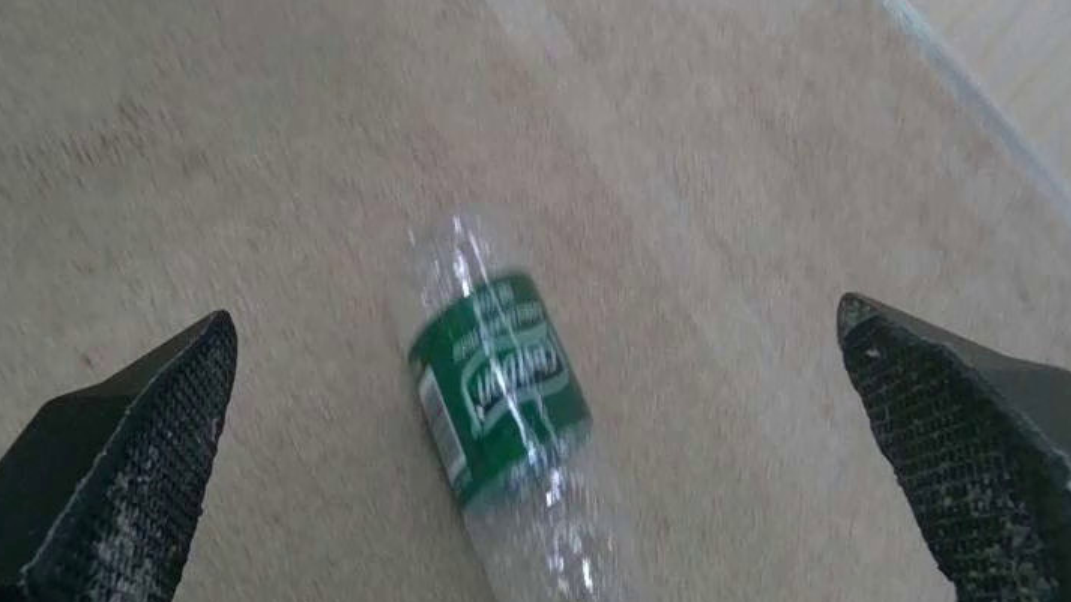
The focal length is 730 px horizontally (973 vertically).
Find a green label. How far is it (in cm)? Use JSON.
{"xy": [500, 395], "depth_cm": 26.3}
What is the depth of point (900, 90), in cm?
58.1
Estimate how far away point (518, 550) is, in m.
0.267
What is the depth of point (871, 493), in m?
0.364
